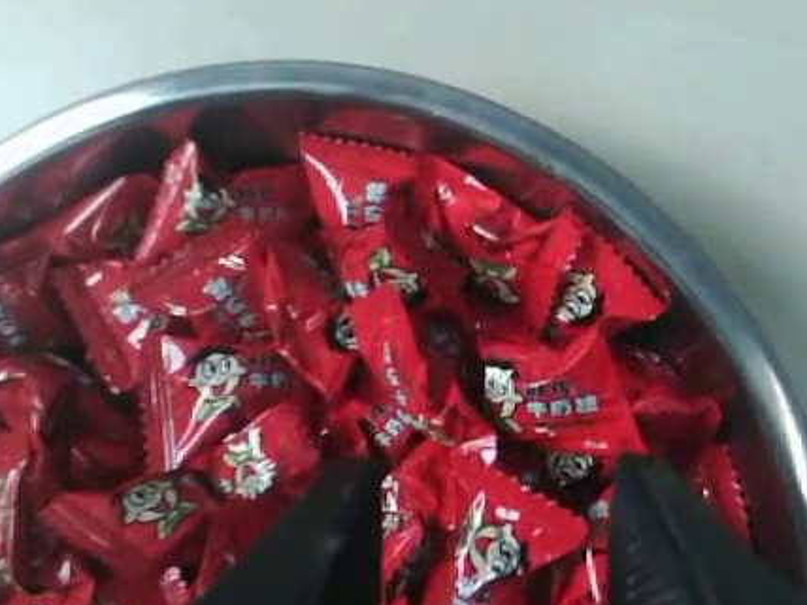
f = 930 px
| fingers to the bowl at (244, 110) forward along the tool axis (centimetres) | 10.2 |
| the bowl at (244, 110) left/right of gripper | left |
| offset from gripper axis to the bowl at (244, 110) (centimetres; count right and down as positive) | [-5.5, -3.4] |
